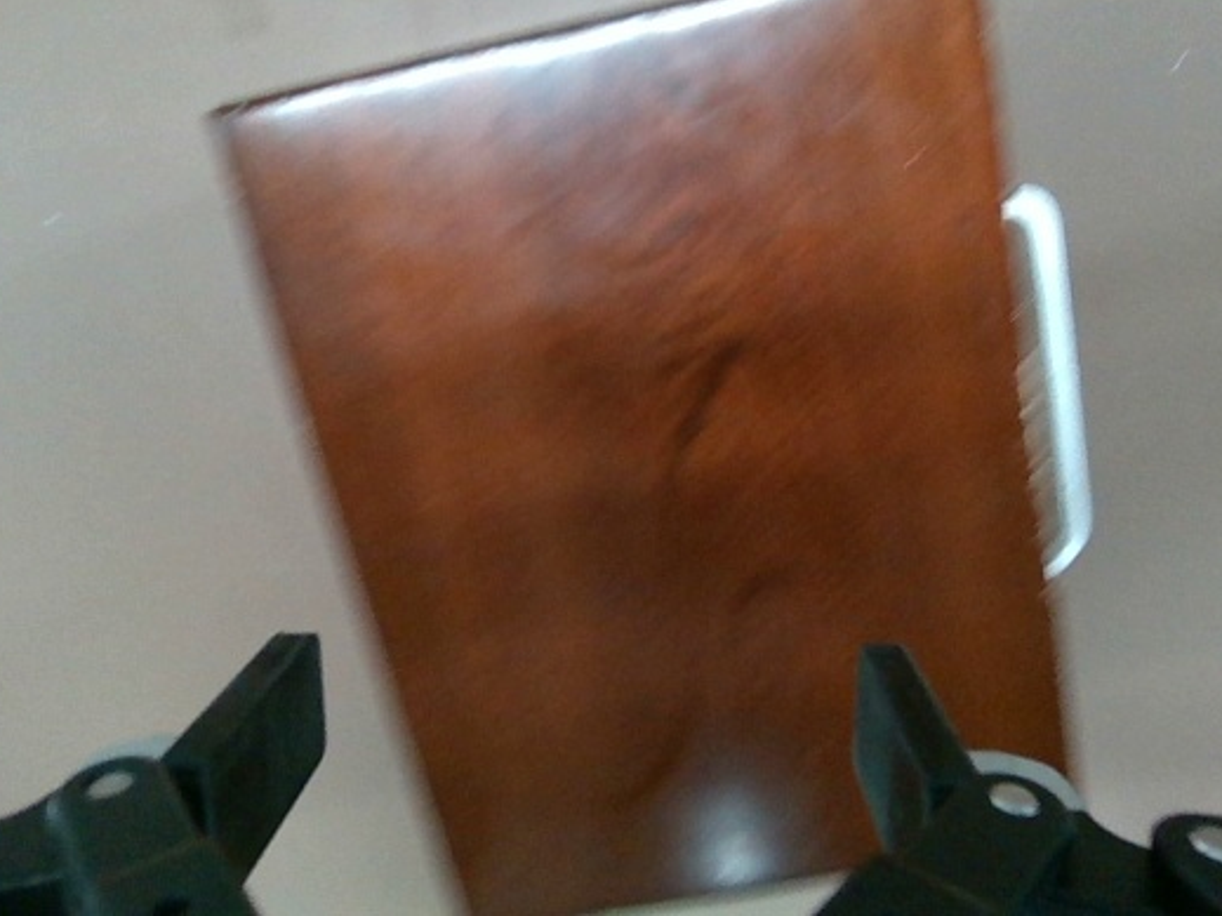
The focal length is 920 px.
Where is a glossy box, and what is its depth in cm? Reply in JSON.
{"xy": [653, 399], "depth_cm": 32.2}
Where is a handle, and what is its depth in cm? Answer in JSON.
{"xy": [1056, 375], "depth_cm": 52.9}
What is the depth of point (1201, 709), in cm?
57.9
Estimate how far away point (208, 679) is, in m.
0.594
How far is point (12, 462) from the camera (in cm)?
56.3
